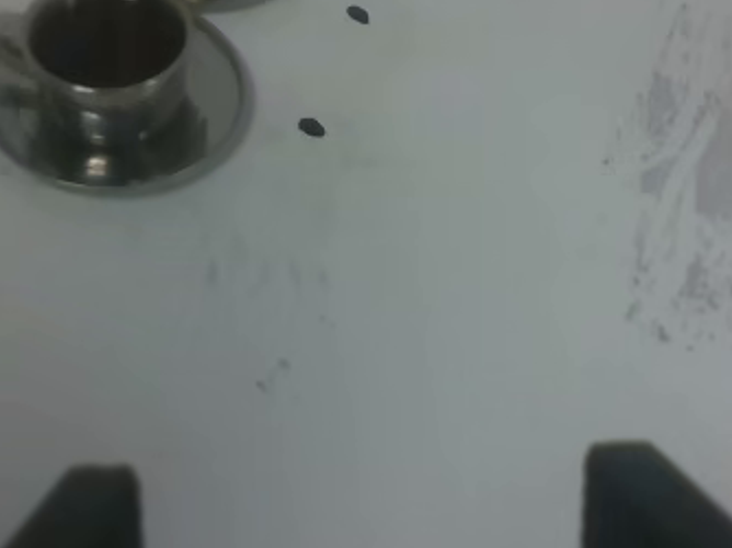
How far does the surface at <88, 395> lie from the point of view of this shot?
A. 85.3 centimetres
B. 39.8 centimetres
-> B
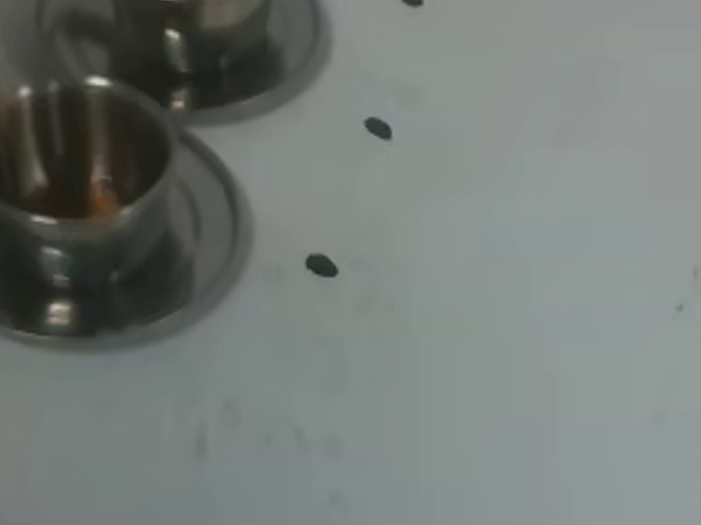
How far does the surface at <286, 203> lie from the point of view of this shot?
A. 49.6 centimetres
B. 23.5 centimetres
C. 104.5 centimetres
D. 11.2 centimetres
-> A
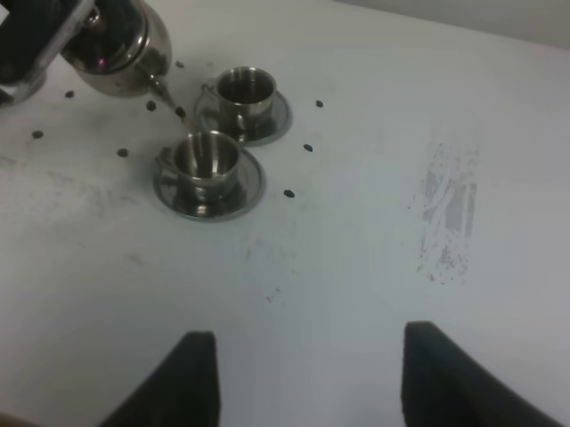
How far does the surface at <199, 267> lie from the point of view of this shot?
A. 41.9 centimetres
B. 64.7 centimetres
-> A
